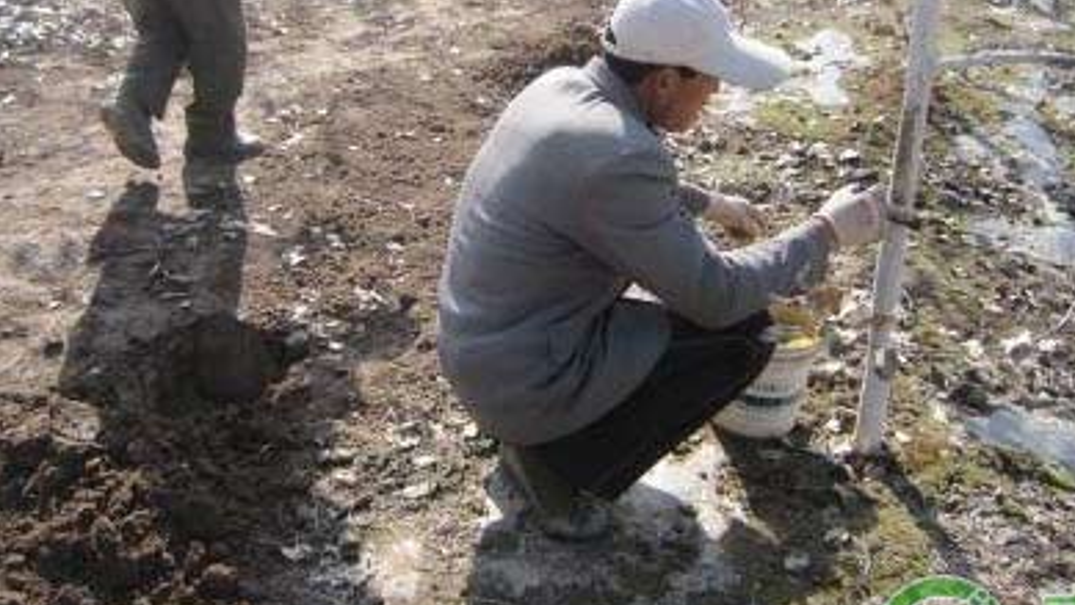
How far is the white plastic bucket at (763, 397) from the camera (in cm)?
318.6
